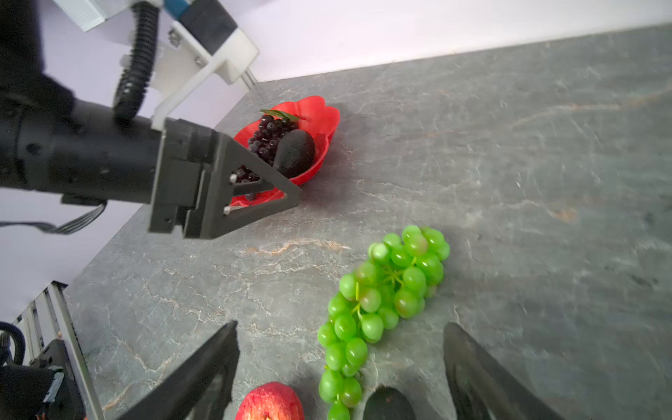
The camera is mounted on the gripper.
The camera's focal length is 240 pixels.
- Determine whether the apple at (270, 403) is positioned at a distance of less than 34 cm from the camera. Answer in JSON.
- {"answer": true}
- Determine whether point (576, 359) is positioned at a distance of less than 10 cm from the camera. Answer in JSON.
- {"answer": false}
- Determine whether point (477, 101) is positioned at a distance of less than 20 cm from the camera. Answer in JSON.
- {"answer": false}
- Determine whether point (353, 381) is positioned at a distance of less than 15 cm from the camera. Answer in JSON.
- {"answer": false}
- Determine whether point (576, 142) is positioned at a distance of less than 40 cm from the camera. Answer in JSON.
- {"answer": true}
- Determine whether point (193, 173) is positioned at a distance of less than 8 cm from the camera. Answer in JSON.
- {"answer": false}
